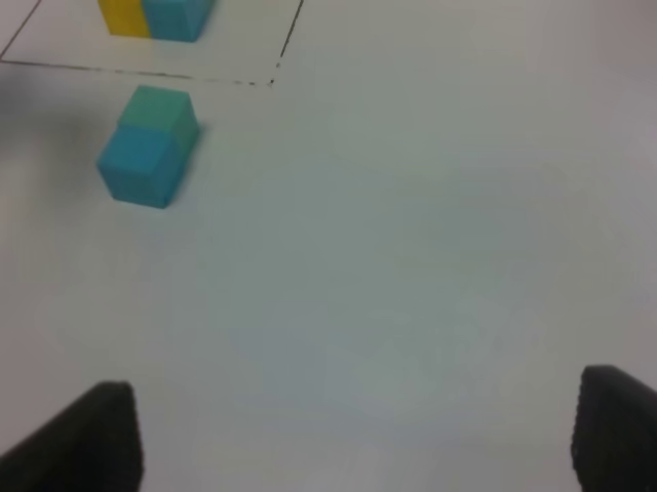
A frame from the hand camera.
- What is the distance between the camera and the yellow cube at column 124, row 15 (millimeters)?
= 519
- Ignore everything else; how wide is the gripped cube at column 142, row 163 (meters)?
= 0.050
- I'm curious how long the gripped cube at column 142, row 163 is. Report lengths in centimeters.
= 8.5
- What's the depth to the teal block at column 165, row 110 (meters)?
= 0.432
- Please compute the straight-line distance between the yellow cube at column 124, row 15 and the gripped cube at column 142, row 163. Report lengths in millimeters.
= 182
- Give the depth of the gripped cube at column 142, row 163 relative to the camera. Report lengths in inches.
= 16.0
